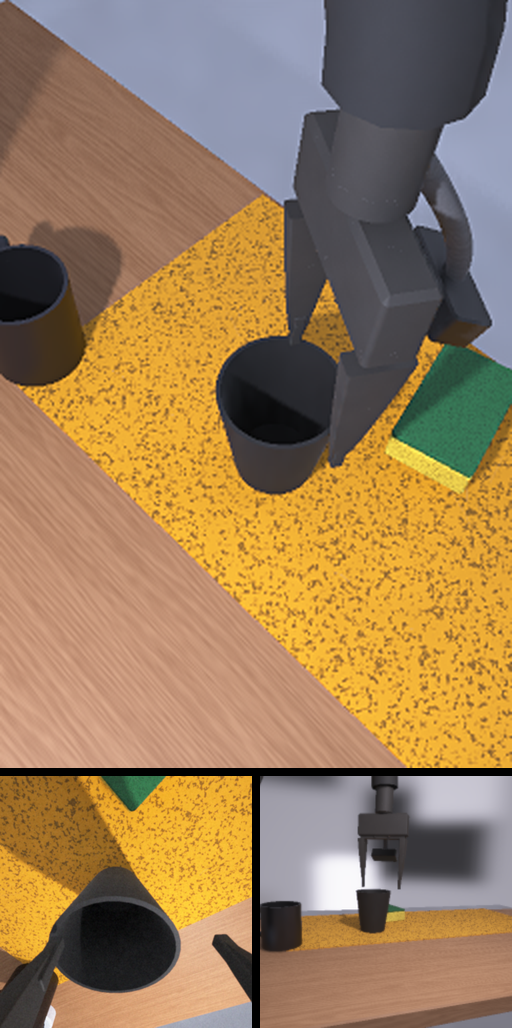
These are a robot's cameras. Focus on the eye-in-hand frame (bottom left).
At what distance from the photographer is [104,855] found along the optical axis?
168 millimetres

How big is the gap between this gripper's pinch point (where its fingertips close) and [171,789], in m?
0.137

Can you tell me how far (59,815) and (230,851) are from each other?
0.177 meters

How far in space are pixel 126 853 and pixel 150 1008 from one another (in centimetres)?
30.6

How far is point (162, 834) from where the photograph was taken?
161 mm

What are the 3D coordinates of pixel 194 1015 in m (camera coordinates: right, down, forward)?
(0.138, 0.231, 0.335)

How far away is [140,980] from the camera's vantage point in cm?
12.5

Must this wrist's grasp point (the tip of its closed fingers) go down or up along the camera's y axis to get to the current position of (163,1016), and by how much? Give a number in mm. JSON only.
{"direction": "down", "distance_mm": 214}

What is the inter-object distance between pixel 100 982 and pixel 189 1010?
29.1cm

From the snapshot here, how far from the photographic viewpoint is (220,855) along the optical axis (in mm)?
175

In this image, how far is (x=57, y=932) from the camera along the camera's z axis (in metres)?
0.100

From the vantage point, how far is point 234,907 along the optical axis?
8.33 inches

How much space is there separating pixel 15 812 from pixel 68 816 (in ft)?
0.163

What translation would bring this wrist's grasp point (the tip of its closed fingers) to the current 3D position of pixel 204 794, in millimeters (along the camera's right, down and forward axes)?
(63, -118, 56)

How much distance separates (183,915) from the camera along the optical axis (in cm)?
21.0

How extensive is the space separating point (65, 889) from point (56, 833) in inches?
2.40

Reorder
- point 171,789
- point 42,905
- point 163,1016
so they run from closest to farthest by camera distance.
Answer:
point 171,789
point 42,905
point 163,1016

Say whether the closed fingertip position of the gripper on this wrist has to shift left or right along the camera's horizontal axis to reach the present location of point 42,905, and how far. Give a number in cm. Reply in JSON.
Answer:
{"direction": "left", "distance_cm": 11.2}

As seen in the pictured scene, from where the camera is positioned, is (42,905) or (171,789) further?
(42,905)

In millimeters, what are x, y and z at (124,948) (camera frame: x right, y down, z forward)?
(-2, 45, 154)

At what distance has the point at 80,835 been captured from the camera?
0.515 feet

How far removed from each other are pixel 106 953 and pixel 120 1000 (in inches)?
8.14

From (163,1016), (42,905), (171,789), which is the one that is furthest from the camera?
(163,1016)

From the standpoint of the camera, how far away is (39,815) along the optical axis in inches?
5.75

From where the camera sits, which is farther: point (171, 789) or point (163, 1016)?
point (163, 1016)

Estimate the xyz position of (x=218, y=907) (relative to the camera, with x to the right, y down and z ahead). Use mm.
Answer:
(114, 7, 207)
